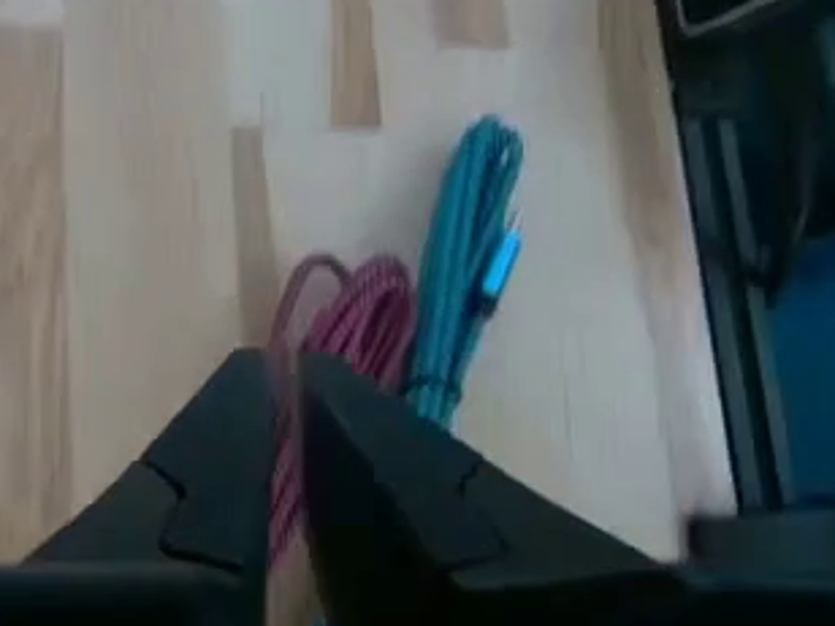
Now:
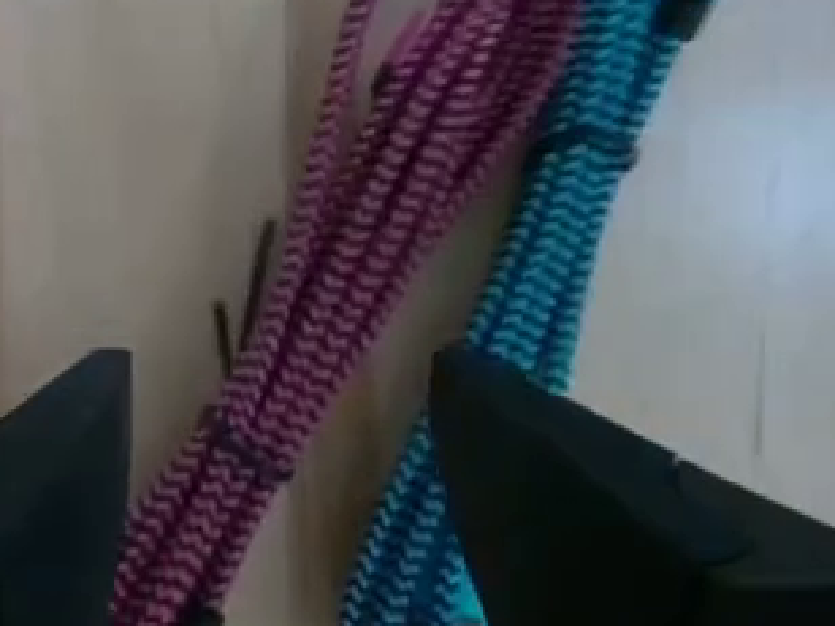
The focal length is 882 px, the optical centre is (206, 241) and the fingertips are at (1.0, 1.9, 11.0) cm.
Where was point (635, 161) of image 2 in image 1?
[462, 397]
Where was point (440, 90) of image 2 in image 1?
[335, 361]
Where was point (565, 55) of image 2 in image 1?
[412, 332]
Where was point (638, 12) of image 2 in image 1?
[453, 304]
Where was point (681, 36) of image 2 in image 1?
[482, 319]
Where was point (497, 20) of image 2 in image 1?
[368, 310]
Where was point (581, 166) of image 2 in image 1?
[428, 399]
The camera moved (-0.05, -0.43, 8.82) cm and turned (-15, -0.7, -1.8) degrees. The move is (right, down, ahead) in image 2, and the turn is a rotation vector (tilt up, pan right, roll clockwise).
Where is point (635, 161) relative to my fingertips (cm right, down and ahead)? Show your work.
In image 1: (462, 397)
Lens distortion: small
With the camera's turn undone = (462, 397) rotated by (15, 0.7, 1.8) degrees = (469, 173)
Disparity in x = 469 − 635 = -166 px
Pixels from centre = 469 − 206 = 263 px
Depth = (focal length × move right − pixels from centre × move ahead) ÷ disparity = (882 × (-0.05) − 263 × 8.82) ÷ (-166) = (-44.1 − 2319.66) ÷ (-166) = -2363.76 ÷ (-166) = 14.2 cm
Right of the camera = (x − centre x) × depth ÷ focal length = (635 − 206) × 14.2 ÷ 882 = 6.9 cm
Down from the camera = (y − centre y) × depth ÷ focal length = (161 − 241) × 14.2 ÷ 882 = -1.3 cm
Offset = (right, down, depth) − fingertips = (6.9, -1.3, 14.2) − (1.0, 1.9, 11.0) = (5.9, -3.2, 3.2) cm
Would closing now pinch that exact spot? no
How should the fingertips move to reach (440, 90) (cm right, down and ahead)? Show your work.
In image 1: (335, 361)
Lens distortion: small
With the camera's turn undone = (335, 361) rotated by (15, 0.7, 1.8) degrees = (346, 133)
Disparity in x = 346 − 440 = -94 px
Pixels from centre = 346 − 206 = 140 px
Depth = (focal length × move right − pixels from centre × move ahead) ÷ disparity = (882 × (-0.05) − 140 × 8.82) ÷ (-94) = (-44.1 − 1234.8) ÷ (-94) = -1278.9 ÷ (-94) = 13.6 cm
Right of the camera = (x − centre x) × depth ÷ focal length = (440 − 206) × 13.6 ÷ 882 = 3.6 cm
Down from the camera = (y − centre y) × depth ÷ focal length = (90 − 241) × 13.6 ÷ 882 = -2.3 cm
Offset = (right, down, depth) − fingertips = (3.6, -2.3, 13.6) − (1.0, 1.9, 11.0) = (2.6, -4.2, 2.6) cm
Would closing now pinch that exact spot? no
